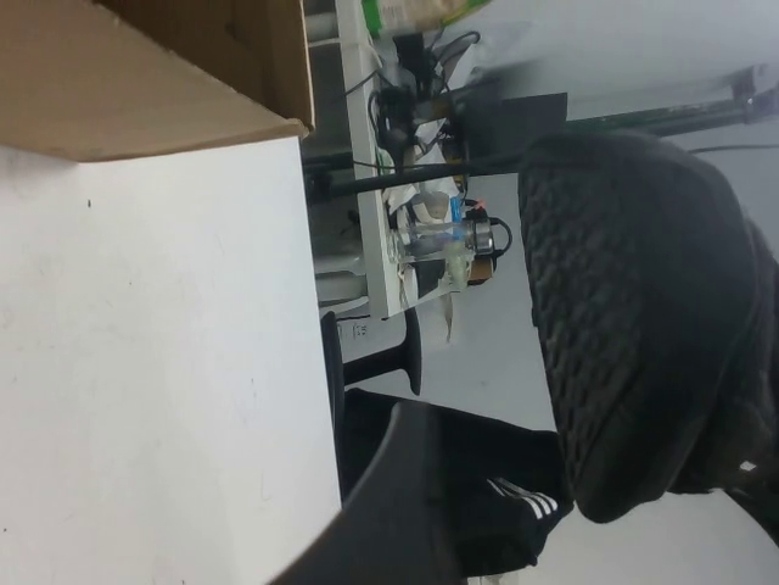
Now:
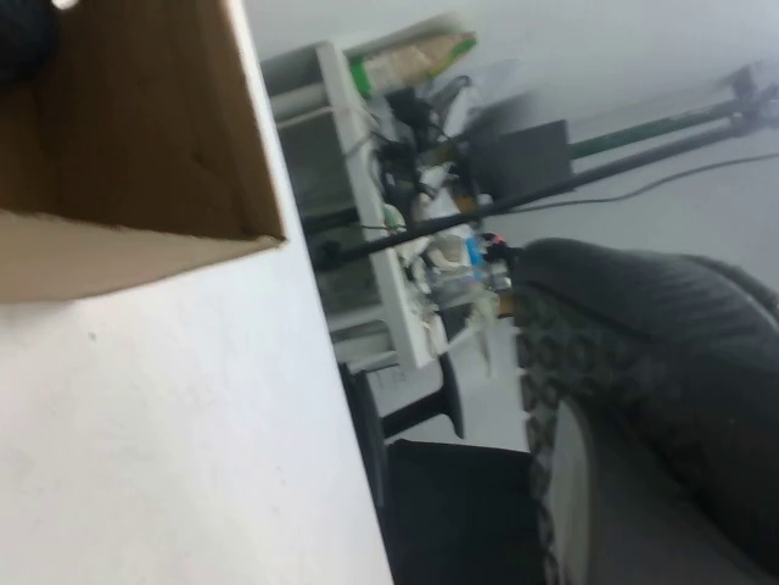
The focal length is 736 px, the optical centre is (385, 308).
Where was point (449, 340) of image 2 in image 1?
[419, 296]
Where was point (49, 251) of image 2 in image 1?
[84, 73]
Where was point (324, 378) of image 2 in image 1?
[304, 304]
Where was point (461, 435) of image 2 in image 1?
[416, 391]
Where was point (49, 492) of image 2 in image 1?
[31, 353]
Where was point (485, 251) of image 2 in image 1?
[464, 215]
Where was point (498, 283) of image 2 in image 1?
[480, 242]
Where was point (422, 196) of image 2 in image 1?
[415, 149]
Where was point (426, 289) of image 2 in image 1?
[406, 239]
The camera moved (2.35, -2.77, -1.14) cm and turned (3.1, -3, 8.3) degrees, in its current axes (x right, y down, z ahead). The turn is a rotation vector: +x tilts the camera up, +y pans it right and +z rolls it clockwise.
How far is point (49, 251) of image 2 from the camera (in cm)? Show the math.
Same point in image 1: (84, 73)
Lens distortion: small
With the camera's turn undone = (84, 73) rotated by (-3.1, 3, -8.3) degrees = (105, 162)
Parallax in y = 162 − 251 = -89 px
Pixels from centre = 162 − 308 = -146 px
Depth = (focal length × move down − pixels from centre × move ahead) ÷ parallax = (736 × (-2.77) − (-146) × (-1.14)) ÷ (-89) = (-2038.72 − 166.44) ÷ (-89) = -2205.16 ÷ (-89) = 24.8 cm
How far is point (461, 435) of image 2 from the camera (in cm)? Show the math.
Same point in image 1: (416, 391)
Lens distortion: small
With the camera's turn undone = (416, 391) rotated by (-3.1, 3, -8.3) degrees = (470, 424)
Parallax in y = 424 − 435 = -11 px
Pixels from centre = 424 − 308 = 116 px
Depth = (focal length × move down − pixels from centre × move ahead) ÷ parallax = (736 × (-2.77) − 116 × (-1.14)) ÷ (-11) = (-2038.72 − (-132.24)) ÷ (-11) = -1906.48 ÷ (-11) = 173.3 cm
